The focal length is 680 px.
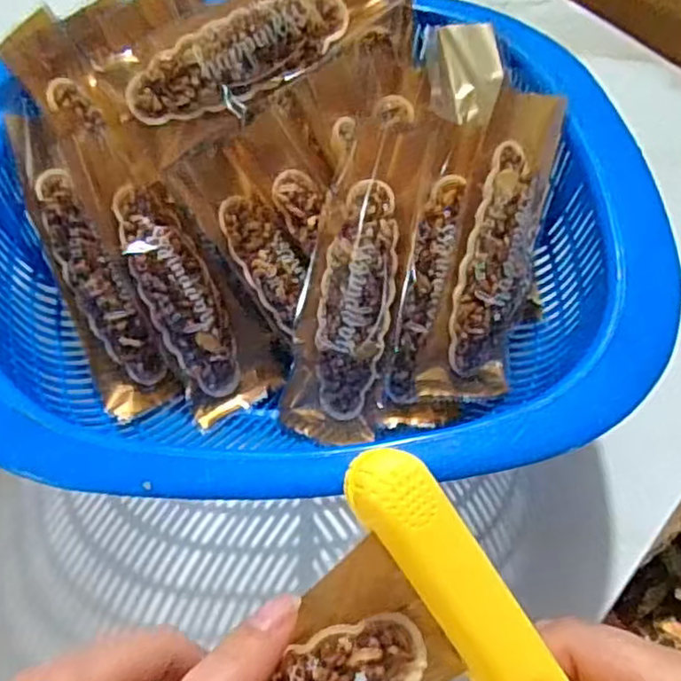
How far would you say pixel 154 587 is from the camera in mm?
296

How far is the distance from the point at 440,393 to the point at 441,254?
0.061 m

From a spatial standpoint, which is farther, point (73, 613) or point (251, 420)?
point (251, 420)

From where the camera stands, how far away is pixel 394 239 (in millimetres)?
293

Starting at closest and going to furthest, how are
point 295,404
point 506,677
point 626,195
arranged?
1. point 506,677
2. point 626,195
3. point 295,404

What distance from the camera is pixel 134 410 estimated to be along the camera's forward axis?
1.038ft

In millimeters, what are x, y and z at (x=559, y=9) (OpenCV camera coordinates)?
(178, -268, 554)

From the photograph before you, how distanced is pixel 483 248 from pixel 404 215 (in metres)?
0.037

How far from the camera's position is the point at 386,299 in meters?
0.296

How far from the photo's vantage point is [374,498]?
17.1cm

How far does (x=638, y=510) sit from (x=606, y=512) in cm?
1.7

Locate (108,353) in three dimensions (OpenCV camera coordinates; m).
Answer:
(-0.106, 0.006, 0.312)

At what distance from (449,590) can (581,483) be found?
177 millimetres

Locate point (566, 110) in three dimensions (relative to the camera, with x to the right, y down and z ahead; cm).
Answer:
(10.1, -10.3, 30.5)

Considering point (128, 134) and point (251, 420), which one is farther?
point (251, 420)

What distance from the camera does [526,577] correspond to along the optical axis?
0.299m

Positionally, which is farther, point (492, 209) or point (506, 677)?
point (492, 209)

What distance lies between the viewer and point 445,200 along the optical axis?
30.7 cm

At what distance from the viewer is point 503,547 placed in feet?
1.009

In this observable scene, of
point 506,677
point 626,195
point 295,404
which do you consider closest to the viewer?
point 506,677

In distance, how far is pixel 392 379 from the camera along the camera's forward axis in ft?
1.027

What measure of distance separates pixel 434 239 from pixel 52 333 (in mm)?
175

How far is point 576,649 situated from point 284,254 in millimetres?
195
